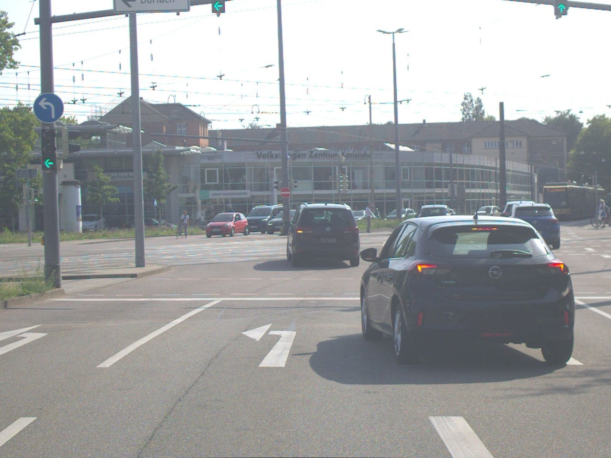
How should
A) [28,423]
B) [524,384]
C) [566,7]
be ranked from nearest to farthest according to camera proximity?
[28,423]
[524,384]
[566,7]

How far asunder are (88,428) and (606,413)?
12.7 feet

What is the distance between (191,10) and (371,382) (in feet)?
50.9

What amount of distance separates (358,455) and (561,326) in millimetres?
4003

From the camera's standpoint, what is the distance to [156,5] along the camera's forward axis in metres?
25.7

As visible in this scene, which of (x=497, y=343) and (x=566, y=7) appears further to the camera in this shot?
(x=566, y=7)

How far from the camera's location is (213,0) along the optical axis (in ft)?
85.1

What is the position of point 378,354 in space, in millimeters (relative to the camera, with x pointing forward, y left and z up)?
(13744, -763, -1309)

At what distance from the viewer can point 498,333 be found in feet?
38.2

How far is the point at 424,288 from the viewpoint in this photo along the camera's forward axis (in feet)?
38.3

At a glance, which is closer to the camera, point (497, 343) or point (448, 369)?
point (497, 343)

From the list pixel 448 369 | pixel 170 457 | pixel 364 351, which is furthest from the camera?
pixel 364 351

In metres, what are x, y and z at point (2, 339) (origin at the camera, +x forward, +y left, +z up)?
(15.15, 3.52, -1.28)

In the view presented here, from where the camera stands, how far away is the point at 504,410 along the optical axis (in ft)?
32.7

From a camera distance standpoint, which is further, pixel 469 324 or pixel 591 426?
pixel 469 324

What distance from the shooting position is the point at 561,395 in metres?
10.9

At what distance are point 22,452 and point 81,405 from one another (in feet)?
6.35

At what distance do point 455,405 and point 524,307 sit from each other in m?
1.63

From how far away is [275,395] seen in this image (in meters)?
10.7

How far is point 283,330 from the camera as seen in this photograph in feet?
54.1

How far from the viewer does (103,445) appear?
851 cm

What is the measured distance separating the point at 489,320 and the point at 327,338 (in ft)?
13.3

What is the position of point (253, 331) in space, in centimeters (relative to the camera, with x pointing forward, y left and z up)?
(1622, 64, -127)
